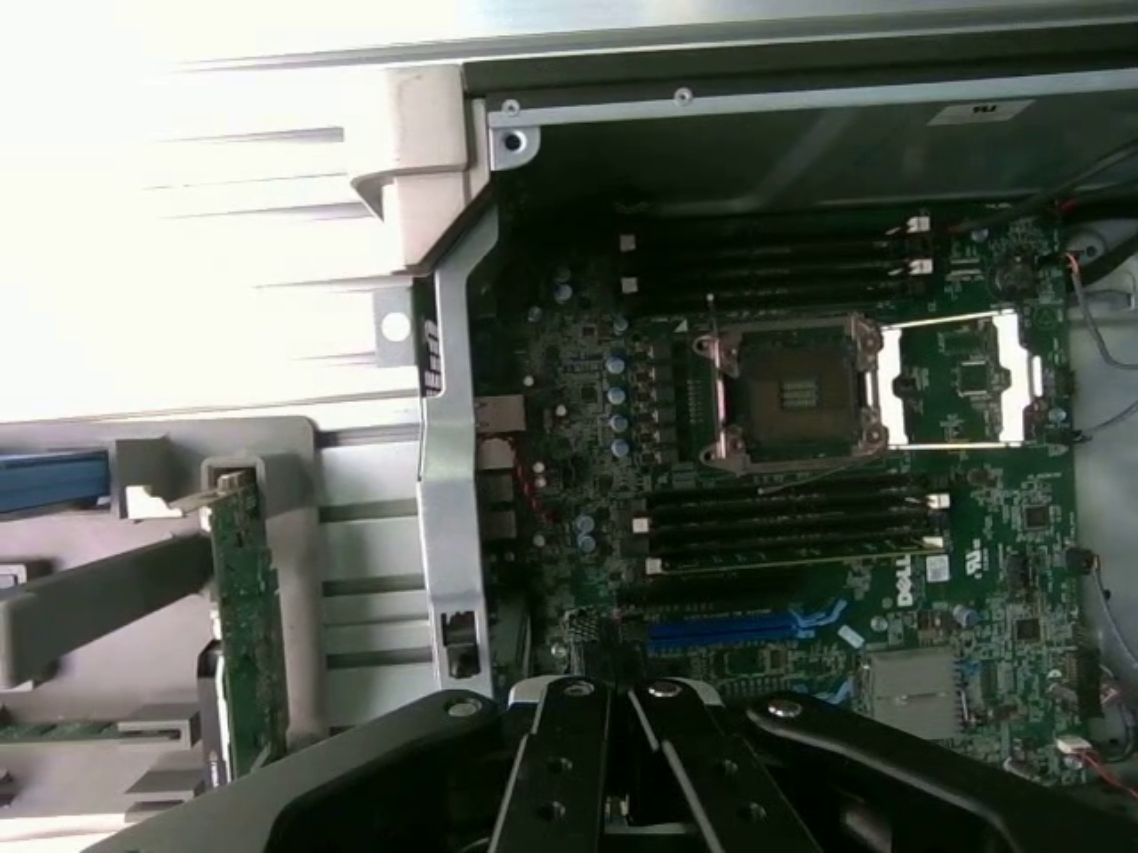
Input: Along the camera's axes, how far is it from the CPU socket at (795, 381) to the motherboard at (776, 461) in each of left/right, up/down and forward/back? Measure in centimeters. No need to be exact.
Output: Left 1 cm, down 4 cm, forward 0 cm
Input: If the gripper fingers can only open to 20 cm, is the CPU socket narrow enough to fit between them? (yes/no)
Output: Yes
